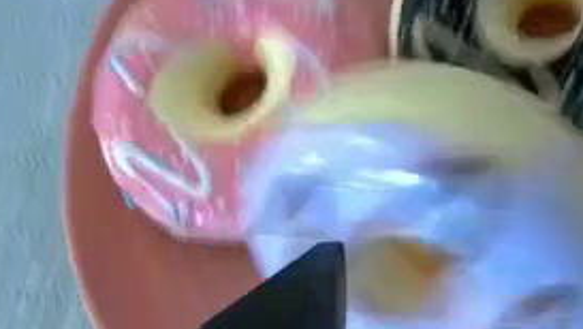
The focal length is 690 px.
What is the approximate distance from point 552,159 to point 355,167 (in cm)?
4.2

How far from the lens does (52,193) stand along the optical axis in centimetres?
29.7

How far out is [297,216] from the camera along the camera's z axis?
0.160m

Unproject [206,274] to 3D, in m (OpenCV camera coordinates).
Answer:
(-0.025, 0.033, 0.218)

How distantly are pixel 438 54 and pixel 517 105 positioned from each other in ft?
0.140

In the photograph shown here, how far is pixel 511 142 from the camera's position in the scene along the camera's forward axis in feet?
0.464

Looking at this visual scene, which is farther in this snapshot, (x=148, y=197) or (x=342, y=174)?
(x=148, y=197)

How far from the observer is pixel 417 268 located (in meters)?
0.154

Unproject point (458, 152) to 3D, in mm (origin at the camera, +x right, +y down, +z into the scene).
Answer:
(35, -2, 142)

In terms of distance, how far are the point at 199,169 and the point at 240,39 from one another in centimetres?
3.8

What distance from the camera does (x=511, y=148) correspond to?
141 mm

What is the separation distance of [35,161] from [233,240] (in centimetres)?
14.3

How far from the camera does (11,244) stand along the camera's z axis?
0.969ft

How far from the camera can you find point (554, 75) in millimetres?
174

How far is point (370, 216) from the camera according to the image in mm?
151

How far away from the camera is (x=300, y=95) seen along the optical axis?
7.27 inches

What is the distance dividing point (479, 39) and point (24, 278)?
0.653 ft

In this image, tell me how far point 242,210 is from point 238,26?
5.2 centimetres

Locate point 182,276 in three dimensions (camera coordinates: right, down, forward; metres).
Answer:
(-0.032, 0.034, 0.219)
